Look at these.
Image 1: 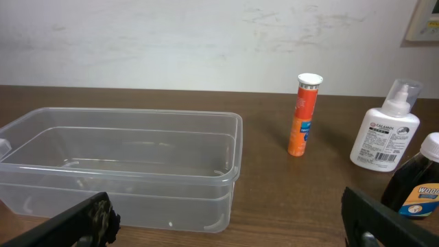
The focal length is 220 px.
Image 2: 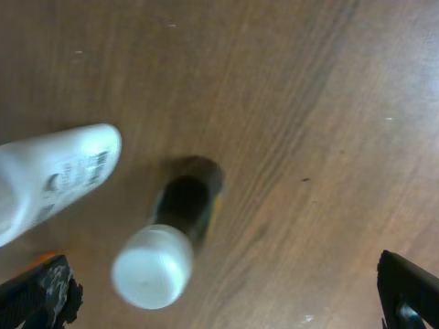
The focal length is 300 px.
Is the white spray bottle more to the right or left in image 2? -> Left
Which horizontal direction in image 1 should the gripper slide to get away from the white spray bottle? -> Left
